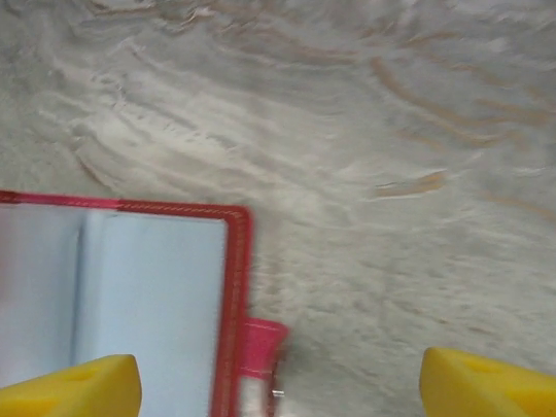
Input: How far does the strap at <264, 347> lie from the point of view of this shot? [mm] Return JSON.
Output: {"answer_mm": 147}
Input: Give me the depth of the spot at pixel <249, 161>. [mm] Return JSON.
Output: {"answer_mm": 159}
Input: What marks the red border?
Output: a line of stitching
Input: Tell me the distance from the viewpoint to the spot at pixel <132, 365>. [mm] Return JSON.
Output: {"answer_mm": 89}
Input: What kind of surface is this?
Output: It is a grey, marble-like surface with white and brown streaks.
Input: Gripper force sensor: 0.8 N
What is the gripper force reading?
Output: The gripper force reading is 0.8 N.
Input: Tell me if the spot at pixel <114, 46> is beyond 350 millimeters from the camera. Return JSON.
Output: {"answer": false}
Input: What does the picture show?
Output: A red-edged item with pale panels and a small pink tab lies on a streaked grey surface, with two yellow gripper fingertips at the bottom.
